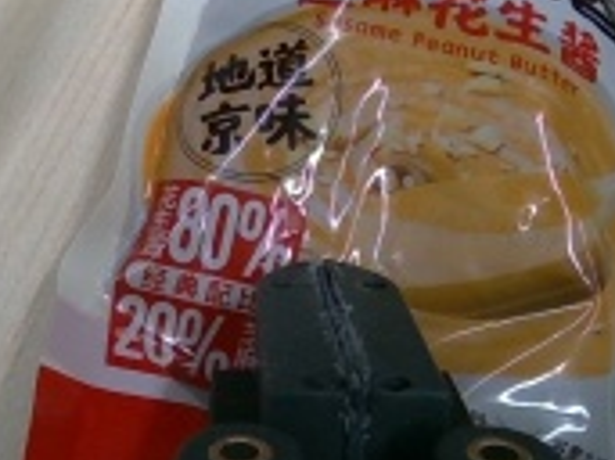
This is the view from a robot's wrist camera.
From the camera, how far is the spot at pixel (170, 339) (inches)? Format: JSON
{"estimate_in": 3.8}
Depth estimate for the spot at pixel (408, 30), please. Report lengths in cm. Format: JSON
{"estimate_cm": 11.2}
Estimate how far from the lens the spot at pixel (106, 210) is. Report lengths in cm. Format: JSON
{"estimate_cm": 11.5}
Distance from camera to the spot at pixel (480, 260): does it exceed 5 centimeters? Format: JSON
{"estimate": true}
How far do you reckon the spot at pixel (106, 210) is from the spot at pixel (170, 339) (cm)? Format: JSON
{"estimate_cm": 2.9}
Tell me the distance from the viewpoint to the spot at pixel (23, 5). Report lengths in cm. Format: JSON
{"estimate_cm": 12.8}
